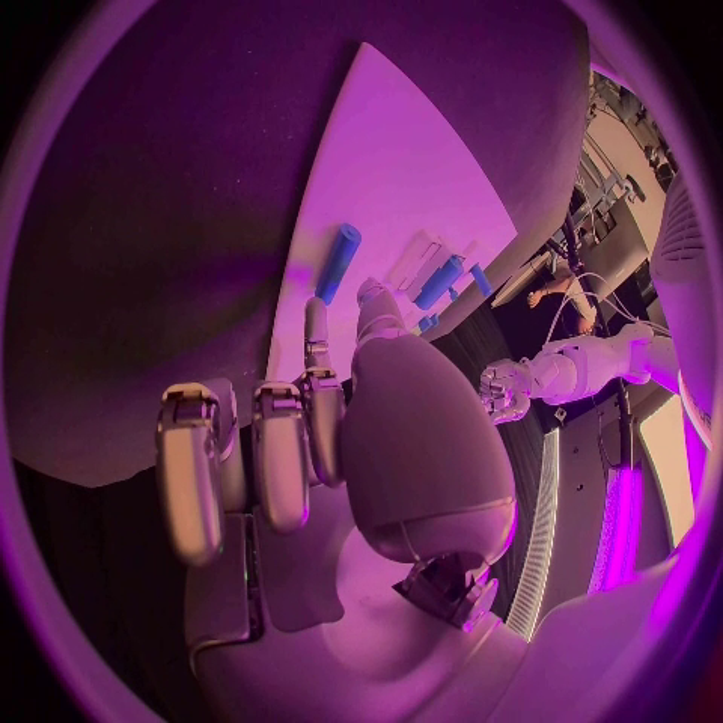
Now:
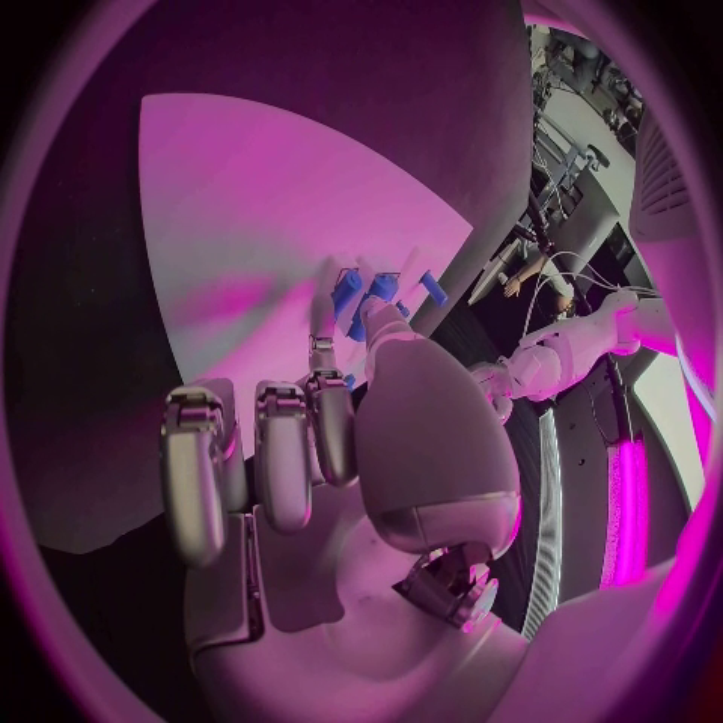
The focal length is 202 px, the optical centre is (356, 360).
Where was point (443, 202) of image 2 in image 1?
[503, 207]
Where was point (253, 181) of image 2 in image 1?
[400, 149]
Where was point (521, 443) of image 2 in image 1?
[525, 455]
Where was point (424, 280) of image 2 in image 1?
[473, 271]
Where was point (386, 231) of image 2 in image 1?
[461, 220]
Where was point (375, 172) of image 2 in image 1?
[469, 172]
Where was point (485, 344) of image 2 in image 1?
[502, 348]
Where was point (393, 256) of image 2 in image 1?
[458, 243]
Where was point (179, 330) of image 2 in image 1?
[297, 253]
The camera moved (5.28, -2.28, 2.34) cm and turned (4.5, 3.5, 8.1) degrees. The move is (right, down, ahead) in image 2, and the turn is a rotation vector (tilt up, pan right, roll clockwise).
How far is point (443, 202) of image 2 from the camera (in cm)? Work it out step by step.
Match in image 1: (503, 207)
Lens distortion: too large to triangulate
Depth ≈ 18.3 cm
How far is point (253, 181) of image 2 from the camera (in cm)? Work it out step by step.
Match in image 1: (400, 149)
Lens distortion: too large to triangulate
Depth ≈ 7.1 cm
